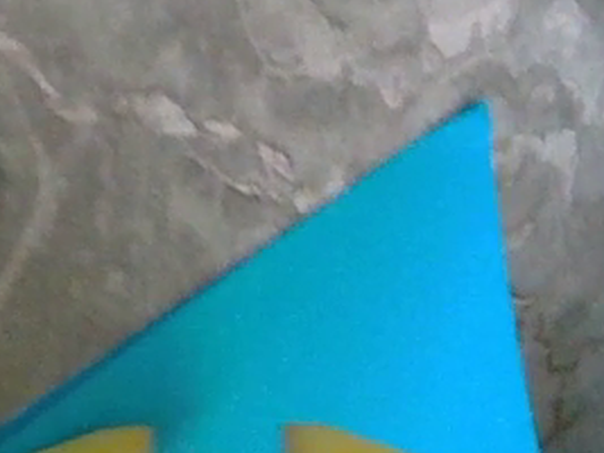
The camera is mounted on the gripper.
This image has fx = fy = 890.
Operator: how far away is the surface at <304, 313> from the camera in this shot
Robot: 4.3 inches
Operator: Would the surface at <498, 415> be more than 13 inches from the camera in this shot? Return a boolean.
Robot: false
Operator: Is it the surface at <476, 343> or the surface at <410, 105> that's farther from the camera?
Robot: the surface at <476, 343>
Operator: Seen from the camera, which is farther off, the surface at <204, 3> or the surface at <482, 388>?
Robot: the surface at <482, 388>
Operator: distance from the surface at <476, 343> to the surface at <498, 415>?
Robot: 0.8 inches
